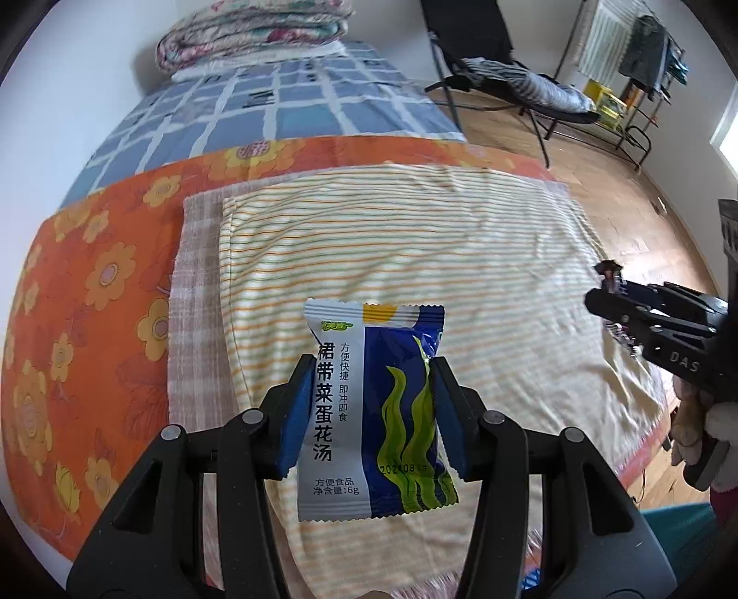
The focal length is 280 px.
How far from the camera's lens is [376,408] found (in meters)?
0.099

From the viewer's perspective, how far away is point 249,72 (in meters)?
0.690

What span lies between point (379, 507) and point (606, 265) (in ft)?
0.740

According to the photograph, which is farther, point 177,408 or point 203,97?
point 203,97

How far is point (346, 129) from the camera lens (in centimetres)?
48.3

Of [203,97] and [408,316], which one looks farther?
[203,97]

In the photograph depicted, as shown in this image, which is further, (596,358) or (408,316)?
(596,358)

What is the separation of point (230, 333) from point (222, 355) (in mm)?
22

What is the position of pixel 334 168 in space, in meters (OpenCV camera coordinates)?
(-0.048, -0.163, 0.351)

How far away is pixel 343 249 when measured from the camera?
0.943 ft

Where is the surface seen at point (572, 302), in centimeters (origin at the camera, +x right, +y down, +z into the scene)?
(26.5, 1.5, 30.5)

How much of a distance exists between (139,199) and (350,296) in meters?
0.380

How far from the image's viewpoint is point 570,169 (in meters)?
1.167

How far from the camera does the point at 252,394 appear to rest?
0.683ft

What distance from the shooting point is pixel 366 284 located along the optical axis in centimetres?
27.1

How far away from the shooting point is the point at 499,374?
0.245 m

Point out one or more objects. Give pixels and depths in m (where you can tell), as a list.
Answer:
- orange flowered sheet [92,277]
- striped towel [415,258]: 0.296 m

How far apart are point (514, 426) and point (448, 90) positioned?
1247 millimetres
